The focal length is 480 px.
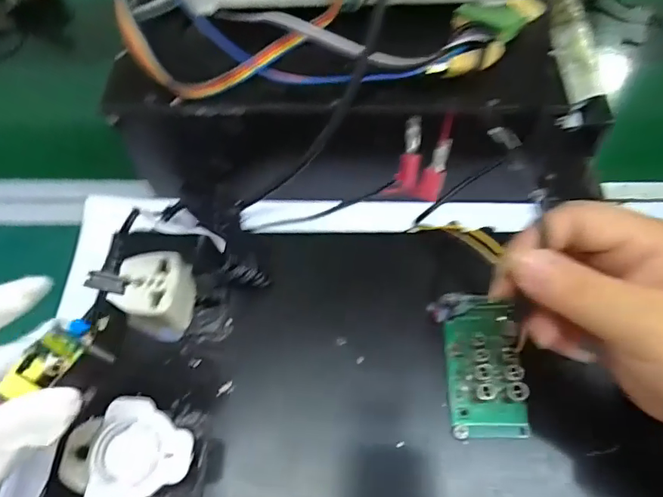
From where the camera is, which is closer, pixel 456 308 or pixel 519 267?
pixel 519 267

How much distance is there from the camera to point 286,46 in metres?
0.31

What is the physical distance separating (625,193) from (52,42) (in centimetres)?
61.7

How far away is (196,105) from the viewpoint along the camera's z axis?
30.9cm

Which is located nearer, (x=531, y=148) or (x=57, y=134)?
(x=531, y=148)

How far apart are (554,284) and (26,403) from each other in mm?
203

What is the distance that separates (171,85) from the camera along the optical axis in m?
0.31

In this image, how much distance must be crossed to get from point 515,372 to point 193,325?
7.21 inches

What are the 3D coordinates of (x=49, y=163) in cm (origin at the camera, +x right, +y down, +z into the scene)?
(-37.1, -11.2, 64.6)

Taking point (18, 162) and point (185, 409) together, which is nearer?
point (185, 409)

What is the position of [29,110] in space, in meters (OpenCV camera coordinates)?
(-0.368, -0.169, 0.599)

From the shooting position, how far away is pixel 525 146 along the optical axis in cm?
31.3

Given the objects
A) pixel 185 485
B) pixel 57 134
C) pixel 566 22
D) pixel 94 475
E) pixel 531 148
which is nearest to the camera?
pixel 94 475

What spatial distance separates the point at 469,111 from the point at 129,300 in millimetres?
232

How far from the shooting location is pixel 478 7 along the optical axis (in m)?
0.32

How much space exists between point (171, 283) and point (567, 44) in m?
0.37

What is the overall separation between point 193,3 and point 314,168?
0.14 metres

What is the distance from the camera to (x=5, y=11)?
51.4 cm

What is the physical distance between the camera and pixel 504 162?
1.066 ft

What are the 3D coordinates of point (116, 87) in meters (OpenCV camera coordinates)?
(-0.139, -0.105, 0.316)

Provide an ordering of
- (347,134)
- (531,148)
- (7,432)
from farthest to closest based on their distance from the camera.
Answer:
(347,134)
(531,148)
(7,432)

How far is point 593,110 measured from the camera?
0.39 metres

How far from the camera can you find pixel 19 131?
0.61 m
